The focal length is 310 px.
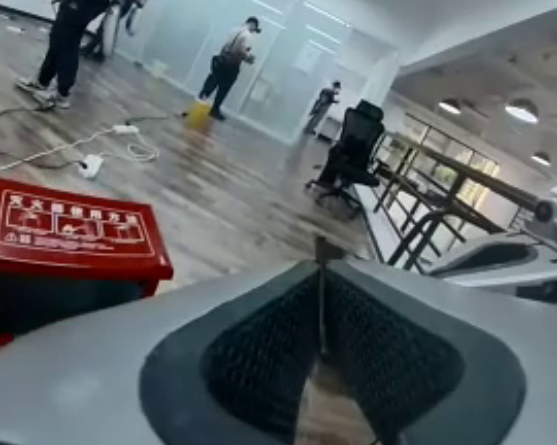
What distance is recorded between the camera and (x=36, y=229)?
0.500 meters

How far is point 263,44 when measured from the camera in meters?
4.636

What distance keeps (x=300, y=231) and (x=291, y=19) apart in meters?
3.979

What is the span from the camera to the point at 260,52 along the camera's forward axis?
4.687 meters

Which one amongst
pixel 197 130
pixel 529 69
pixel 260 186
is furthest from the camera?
pixel 529 69

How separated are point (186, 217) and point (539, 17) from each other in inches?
105.16

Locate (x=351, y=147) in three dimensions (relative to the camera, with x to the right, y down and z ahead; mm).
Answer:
(793, -791, 3259)

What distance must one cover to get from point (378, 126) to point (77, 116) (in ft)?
9.537

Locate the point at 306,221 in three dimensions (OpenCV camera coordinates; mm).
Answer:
(227, -4, 2623)

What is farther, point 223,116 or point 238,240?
point 223,116

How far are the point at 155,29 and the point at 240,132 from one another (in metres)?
2.717

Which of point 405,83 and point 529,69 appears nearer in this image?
point 529,69

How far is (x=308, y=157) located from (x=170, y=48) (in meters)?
3.125

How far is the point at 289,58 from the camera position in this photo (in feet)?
15.370

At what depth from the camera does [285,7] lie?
14.376 ft

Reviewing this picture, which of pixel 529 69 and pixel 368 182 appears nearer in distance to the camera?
pixel 368 182

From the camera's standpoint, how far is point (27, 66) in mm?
2254

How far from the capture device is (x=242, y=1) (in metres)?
4.411

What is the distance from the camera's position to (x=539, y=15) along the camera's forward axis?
132.5 cm

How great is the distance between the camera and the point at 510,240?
8.91 inches

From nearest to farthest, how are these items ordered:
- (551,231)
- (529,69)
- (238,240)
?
1. (551,231)
2. (238,240)
3. (529,69)

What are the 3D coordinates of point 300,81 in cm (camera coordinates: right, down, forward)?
(33.5, -232.2, 480.5)

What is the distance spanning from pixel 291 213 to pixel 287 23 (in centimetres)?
369.4
